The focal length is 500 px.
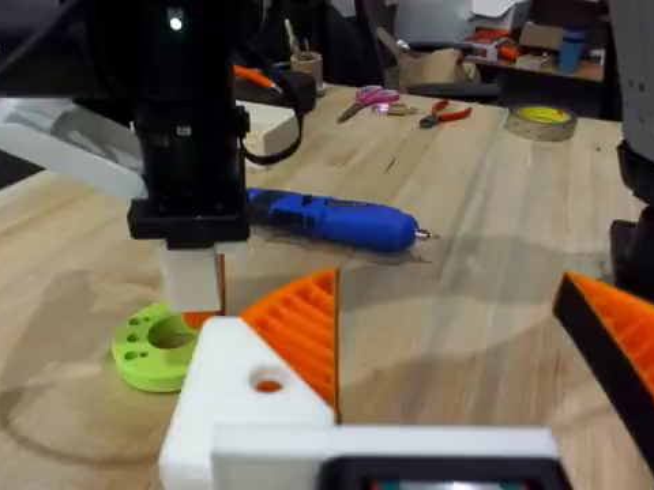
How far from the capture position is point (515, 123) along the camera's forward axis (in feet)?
2.622

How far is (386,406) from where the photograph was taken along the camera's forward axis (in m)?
0.347

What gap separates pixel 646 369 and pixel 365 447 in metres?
0.108

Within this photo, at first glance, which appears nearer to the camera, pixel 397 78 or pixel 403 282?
pixel 403 282

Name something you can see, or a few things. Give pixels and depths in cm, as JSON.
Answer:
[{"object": "disc", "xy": [154, 350], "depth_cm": 36.1}]

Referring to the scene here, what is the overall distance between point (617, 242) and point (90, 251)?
541 mm

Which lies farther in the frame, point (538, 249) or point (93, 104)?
point (538, 249)

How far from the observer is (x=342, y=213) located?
49.7 cm

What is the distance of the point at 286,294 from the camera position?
0.565 ft

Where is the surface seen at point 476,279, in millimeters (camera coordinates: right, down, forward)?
(142, 33, 472)

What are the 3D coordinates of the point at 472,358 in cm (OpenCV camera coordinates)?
(11.3, 8.9, 38.5)

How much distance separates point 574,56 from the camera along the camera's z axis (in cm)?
205.8

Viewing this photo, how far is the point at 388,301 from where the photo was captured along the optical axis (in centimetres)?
44.4

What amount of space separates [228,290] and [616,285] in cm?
36.2

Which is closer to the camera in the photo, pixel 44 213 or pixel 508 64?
pixel 44 213

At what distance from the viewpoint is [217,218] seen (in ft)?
0.908

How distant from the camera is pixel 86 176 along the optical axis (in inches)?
10.86

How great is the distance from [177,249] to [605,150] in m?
0.693
